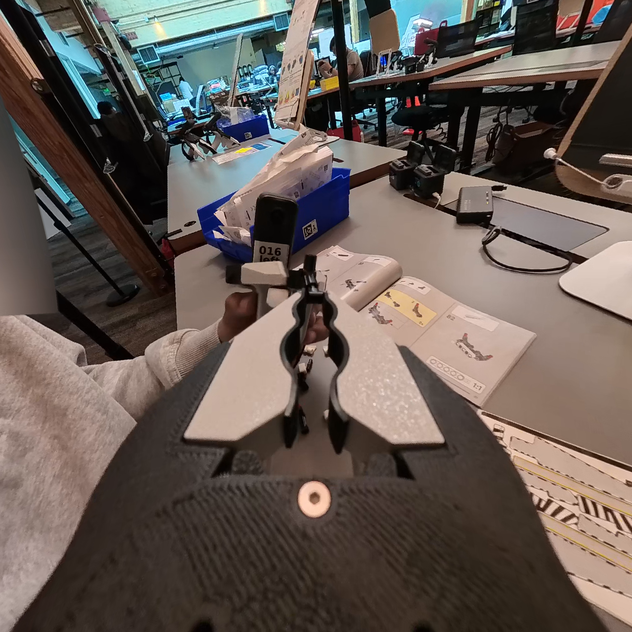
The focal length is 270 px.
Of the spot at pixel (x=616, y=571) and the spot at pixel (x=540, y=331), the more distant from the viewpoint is the spot at pixel (x=540, y=331).
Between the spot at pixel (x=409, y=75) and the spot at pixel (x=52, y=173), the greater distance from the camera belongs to the spot at pixel (x=52, y=173).
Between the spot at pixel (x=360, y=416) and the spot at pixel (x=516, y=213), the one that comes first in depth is the spot at pixel (x=360, y=416).
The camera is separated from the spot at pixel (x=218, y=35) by 492.9 centimetres.
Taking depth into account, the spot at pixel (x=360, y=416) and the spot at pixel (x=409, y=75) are 263.9 centimetres apart.
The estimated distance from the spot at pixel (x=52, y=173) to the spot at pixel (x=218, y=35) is 389.5 centimetres.
